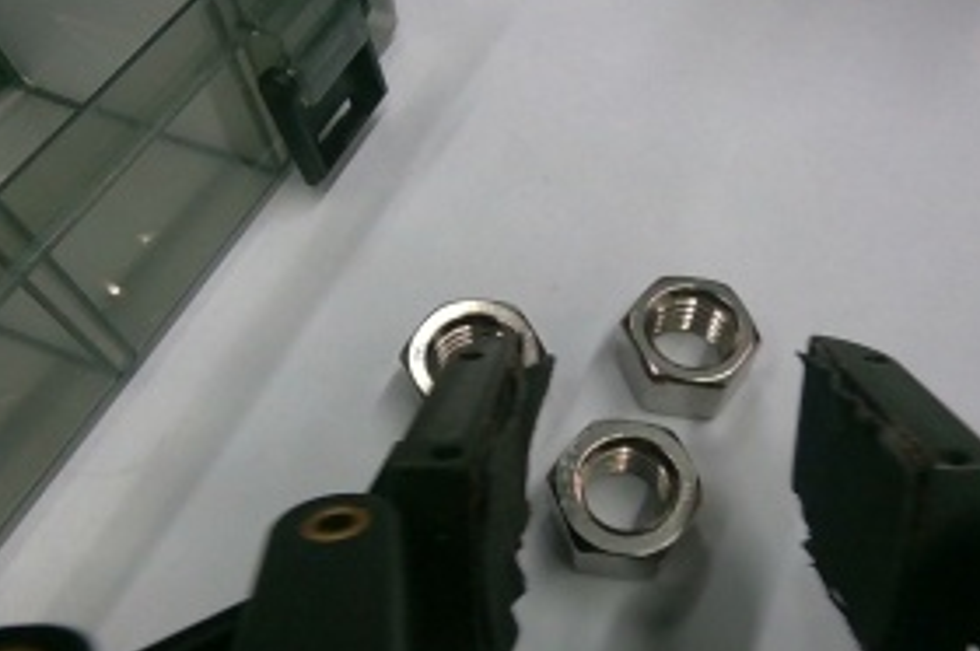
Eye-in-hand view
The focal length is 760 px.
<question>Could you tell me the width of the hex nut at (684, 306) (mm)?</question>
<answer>24 mm</answer>
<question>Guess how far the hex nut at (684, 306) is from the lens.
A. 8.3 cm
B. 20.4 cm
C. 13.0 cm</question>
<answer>C. 13.0 cm</answer>
